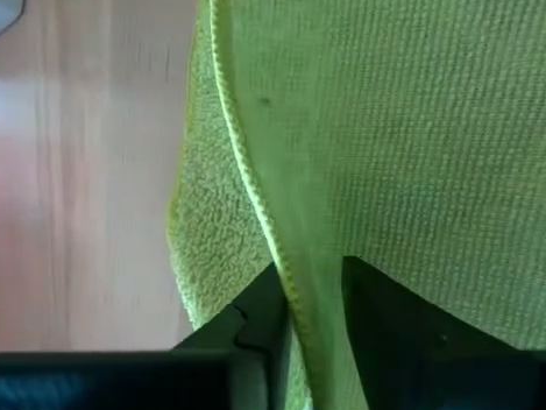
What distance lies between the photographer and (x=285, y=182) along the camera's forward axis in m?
0.106

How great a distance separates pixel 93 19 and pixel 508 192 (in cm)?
15.7

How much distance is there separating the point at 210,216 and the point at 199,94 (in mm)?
40

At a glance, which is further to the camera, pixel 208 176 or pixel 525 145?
pixel 208 176

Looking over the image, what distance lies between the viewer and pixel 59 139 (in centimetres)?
17.1

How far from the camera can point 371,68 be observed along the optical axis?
9.8 cm

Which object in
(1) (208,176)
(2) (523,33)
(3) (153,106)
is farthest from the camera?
(3) (153,106)

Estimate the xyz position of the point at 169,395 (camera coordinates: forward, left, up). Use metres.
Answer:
(0.036, 0.010, -0.018)

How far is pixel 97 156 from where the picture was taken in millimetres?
162

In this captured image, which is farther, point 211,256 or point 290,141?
point 211,256

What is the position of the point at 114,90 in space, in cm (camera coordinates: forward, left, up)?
(15.1, 6.2, 4.5)

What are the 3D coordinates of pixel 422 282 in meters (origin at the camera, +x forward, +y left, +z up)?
(0.101, -0.041, -0.021)

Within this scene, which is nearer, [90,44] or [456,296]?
[456,296]

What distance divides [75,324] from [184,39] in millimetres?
149

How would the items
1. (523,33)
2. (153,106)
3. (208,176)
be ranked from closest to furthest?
1. (523,33)
2. (208,176)
3. (153,106)

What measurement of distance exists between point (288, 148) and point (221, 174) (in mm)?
26

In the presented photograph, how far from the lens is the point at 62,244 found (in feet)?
0.606

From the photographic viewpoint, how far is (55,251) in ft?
0.617

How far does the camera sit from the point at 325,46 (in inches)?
4.01

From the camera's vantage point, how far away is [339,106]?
102mm

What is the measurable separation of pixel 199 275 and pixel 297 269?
49 mm

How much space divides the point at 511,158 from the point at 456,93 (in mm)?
21

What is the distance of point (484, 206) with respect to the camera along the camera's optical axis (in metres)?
0.094
